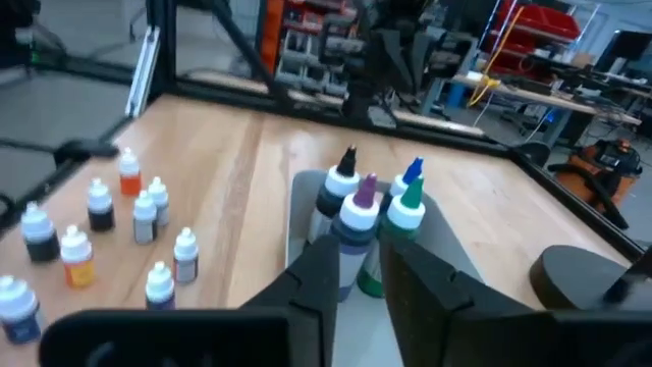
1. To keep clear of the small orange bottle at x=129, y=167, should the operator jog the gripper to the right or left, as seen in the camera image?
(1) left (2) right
2
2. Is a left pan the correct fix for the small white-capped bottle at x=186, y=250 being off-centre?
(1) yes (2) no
1
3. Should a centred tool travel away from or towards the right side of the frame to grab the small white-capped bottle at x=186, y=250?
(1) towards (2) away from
2
